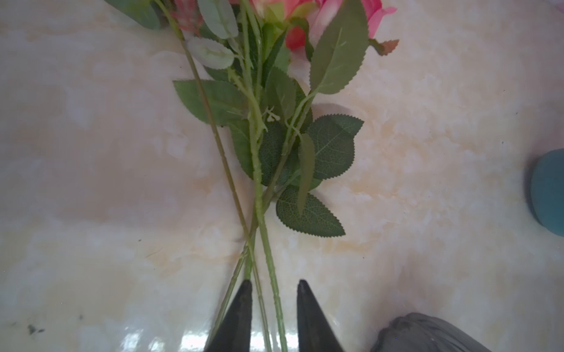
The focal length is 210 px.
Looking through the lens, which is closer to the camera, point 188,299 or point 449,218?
point 188,299

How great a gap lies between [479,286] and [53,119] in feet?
1.333

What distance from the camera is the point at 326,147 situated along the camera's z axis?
16.0 centimetres

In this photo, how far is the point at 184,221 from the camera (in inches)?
5.89

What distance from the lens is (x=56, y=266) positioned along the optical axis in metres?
0.126

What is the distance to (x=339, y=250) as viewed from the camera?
0.185m

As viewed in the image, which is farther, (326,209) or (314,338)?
(326,209)

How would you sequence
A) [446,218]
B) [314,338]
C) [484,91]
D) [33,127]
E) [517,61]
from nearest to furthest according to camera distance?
1. [314,338]
2. [33,127]
3. [446,218]
4. [484,91]
5. [517,61]

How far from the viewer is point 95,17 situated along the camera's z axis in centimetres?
14.1

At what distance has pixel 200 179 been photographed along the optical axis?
155 mm

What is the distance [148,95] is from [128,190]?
0.219 feet

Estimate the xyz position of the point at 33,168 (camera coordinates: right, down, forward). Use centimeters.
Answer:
(-16.1, -0.5, 12.5)

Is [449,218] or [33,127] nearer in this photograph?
[33,127]

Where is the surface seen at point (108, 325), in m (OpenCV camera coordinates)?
(-0.116, 0.094, 0.132)

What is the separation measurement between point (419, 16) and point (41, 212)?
37.4 cm

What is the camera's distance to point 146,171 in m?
0.144

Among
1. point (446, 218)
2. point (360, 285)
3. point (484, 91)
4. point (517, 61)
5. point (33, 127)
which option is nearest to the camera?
point (33, 127)

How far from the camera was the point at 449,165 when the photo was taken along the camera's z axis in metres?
0.230

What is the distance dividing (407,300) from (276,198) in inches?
6.35

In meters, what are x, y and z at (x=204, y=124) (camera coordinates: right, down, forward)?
(-0.061, -0.038, 0.158)

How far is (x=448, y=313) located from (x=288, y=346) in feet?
0.561

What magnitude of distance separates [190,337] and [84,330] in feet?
0.219

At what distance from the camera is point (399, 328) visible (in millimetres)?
186
